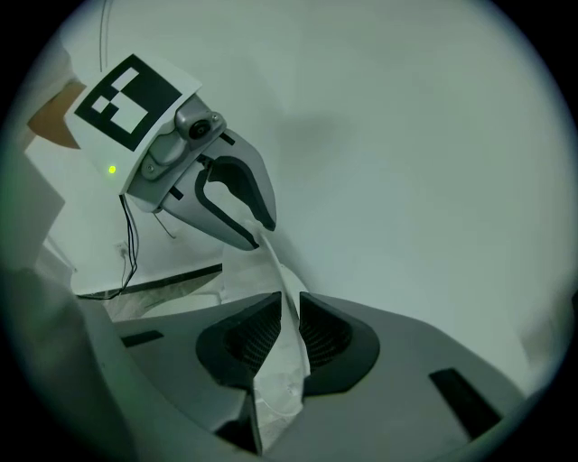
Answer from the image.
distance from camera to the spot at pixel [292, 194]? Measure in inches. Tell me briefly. 24.6 inches from the camera.
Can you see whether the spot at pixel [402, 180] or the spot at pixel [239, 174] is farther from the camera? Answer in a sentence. The spot at pixel [402, 180] is further away.
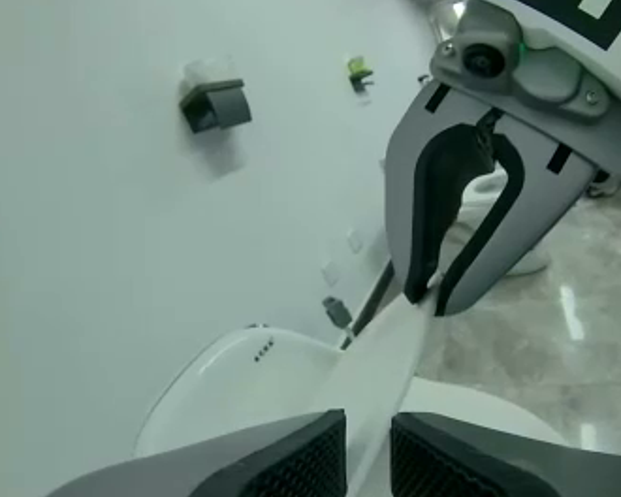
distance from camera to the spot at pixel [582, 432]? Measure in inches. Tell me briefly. 16.8 inches from the camera.
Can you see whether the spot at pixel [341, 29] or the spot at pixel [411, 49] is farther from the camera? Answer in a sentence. The spot at pixel [411, 49] is further away.
